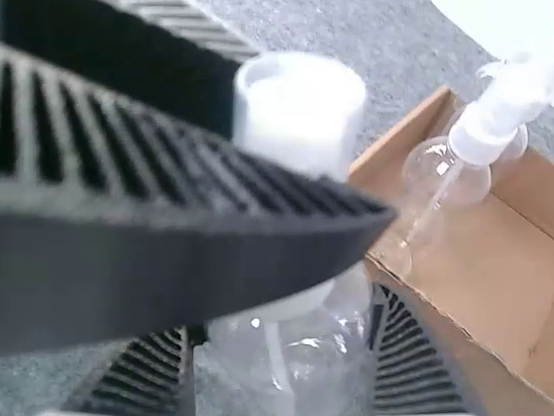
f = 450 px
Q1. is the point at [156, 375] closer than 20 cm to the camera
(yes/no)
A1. Yes.

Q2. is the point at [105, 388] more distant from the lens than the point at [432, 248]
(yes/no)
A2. No.

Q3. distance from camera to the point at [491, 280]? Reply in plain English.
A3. From the lens, the point at [491, 280] is about 30.2 cm away.

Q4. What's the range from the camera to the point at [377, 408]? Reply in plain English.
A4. The camera is separated from the point at [377, 408] by 8.7 cm.

